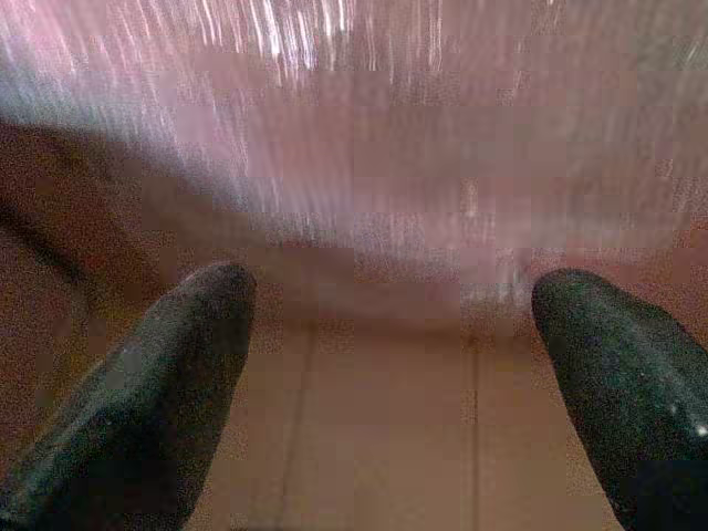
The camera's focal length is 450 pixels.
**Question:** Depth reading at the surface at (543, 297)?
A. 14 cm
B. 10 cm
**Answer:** B

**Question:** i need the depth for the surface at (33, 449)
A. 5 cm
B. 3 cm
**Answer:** A

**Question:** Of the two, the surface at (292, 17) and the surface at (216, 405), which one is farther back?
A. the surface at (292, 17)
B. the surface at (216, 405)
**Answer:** A

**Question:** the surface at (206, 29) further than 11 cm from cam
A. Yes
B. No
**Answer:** A

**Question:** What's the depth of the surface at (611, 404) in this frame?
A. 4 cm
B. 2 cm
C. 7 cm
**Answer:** C

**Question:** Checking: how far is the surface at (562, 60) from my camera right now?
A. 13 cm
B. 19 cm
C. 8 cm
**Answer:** B

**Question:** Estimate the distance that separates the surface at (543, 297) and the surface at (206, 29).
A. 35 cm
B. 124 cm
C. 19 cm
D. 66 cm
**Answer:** C

